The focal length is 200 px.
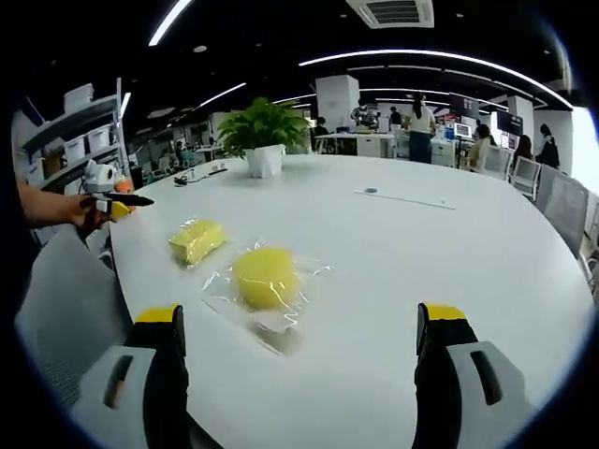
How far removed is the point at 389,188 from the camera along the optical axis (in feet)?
1.78

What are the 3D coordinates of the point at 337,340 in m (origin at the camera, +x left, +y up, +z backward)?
(-0.037, -0.120, -0.170)

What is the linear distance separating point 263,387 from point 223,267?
20.5 centimetres

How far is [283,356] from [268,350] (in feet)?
0.06

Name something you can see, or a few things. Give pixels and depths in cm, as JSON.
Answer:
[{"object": "white table", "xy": [449, 271], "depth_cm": 22.0}]

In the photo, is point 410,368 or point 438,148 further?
point 438,148

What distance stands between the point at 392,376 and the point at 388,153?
3.35m

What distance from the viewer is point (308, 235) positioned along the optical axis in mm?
360

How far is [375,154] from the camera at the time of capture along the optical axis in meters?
2.83

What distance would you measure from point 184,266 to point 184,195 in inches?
21.39

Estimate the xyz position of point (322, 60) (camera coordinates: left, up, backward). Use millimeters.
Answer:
(-457, 3431, -3145)

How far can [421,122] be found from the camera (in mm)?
1976

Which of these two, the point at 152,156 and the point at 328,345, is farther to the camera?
the point at 152,156

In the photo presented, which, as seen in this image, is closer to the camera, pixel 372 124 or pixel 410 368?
pixel 410 368

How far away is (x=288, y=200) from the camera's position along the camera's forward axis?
0.53 m

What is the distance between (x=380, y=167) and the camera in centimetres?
77.9

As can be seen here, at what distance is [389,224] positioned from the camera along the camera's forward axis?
362 mm

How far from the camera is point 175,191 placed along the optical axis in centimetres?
85.0
